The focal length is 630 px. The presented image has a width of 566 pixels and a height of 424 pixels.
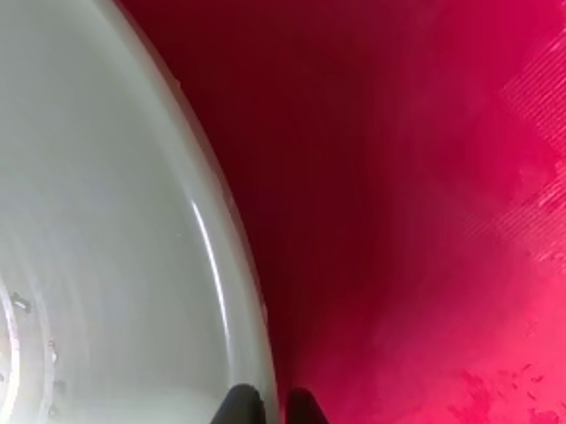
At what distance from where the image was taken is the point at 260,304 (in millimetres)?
100

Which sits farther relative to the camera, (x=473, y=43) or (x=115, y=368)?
(x=115, y=368)

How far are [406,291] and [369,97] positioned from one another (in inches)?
1.14

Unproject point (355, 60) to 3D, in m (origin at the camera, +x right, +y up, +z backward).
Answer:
(0.010, 0.020, -0.084)

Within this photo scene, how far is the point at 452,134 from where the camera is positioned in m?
0.084

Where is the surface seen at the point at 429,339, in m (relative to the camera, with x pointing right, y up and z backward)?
(0.022, -0.019, -0.094)

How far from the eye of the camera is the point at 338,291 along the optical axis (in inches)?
3.79

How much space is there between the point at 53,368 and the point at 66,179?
1.42 inches

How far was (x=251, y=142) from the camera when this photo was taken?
0.092 m

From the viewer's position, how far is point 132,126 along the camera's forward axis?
9.2 centimetres

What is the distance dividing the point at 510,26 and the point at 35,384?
9.8 centimetres

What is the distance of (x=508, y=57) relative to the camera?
0.079 meters

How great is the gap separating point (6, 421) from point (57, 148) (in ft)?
0.184

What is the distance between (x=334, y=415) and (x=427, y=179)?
0.140ft

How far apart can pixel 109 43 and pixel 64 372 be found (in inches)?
2.31

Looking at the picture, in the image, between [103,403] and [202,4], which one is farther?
[103,403]

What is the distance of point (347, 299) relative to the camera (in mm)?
96

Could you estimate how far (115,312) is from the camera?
0.104m

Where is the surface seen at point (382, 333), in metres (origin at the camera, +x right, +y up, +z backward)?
(0.015, -0.018, -0.096)

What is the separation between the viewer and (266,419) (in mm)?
92

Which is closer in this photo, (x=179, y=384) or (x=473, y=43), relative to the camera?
(x=473, y=43)
